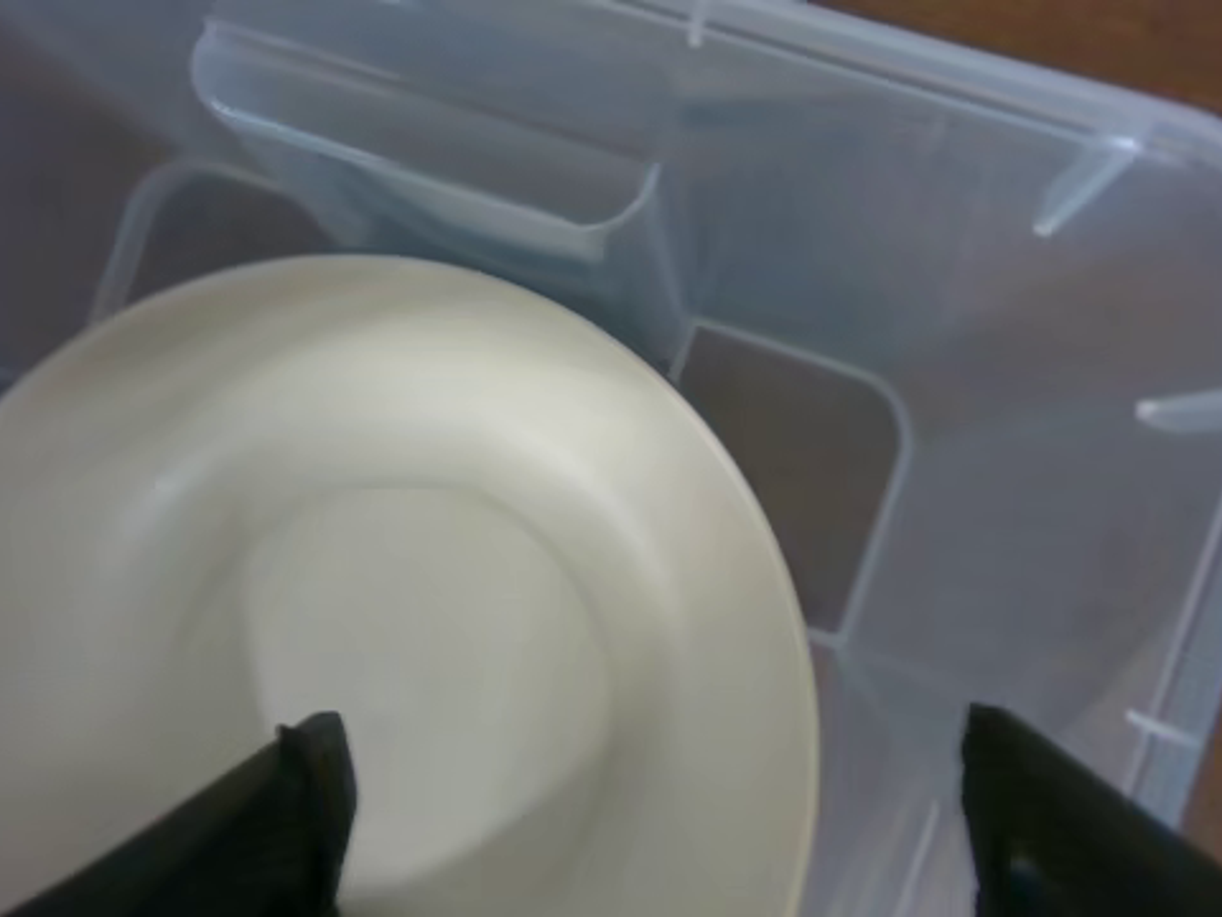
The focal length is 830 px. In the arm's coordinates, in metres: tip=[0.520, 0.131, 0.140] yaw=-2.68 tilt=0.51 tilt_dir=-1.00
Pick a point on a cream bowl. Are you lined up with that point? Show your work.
Cream bowl: at (342, 612)
Spot straight below the gripper: (662, 640)
Offset right in the picture ≈ -0.085 m
Offset up in the picture ≈ 0.002 m
Picture right, in the arm's axes = (cos(yaw), sin(yaw)) = (cos(-2.68), sin(-2.68)) = (-0.895, -0.445)
Picture up, in the arm's axes = (-sin(yaw), cos(yaw)) = (0.445, -0.895)
Move = offset right × picture right + offset up × picture up = -0.085 × (-0.895, -0.445) + 0.002 × (0.445, -0.895) = (0.077, 0.036) m
New position = tip + move = (0.520, 0.131) + (0.077, 0.036) = (0.597, 0.167) m
Distance to move = √(0.077² + 0.036²) = 0.085 m
Lined up (within 0.02 m)? 0.085 ≥ 0.02, so no
